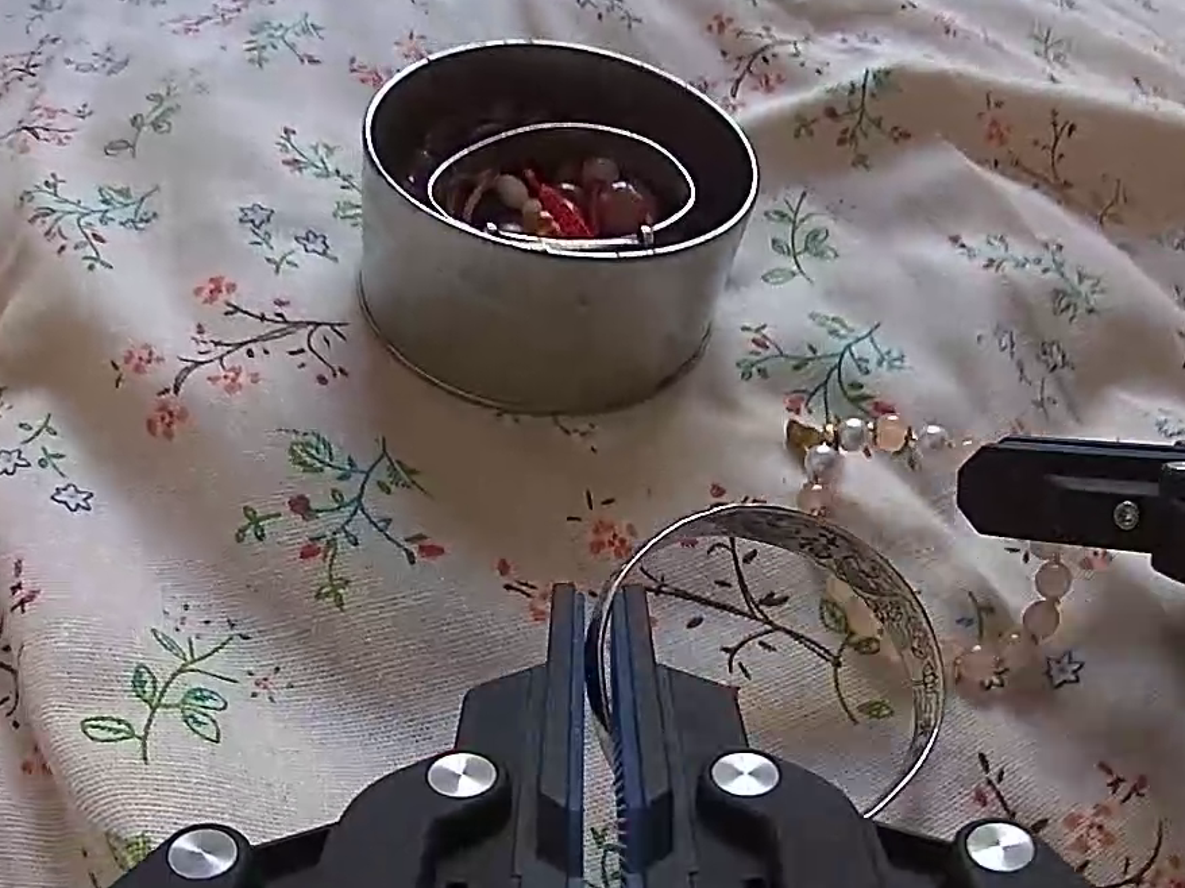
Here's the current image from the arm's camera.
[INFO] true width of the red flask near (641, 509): not found
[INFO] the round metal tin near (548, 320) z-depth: 7.0 inches
